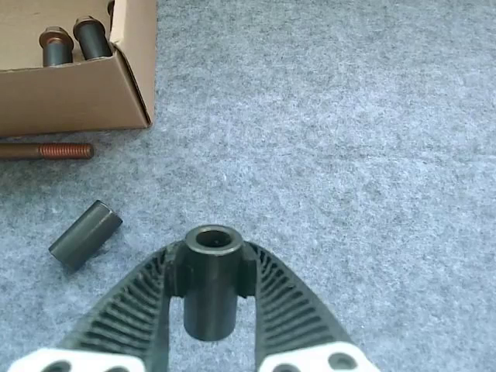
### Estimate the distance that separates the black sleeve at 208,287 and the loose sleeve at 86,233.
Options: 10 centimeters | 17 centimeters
10 centimeters

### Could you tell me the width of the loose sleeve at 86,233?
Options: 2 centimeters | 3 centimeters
2 centimeters

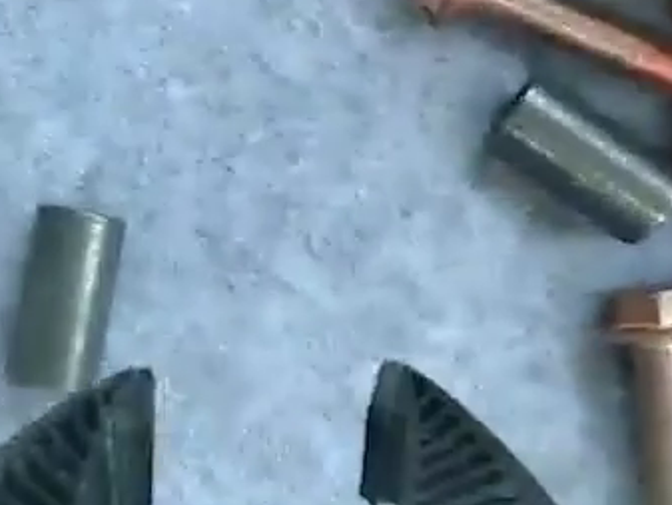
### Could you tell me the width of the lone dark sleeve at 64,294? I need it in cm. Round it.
2 centimeters.

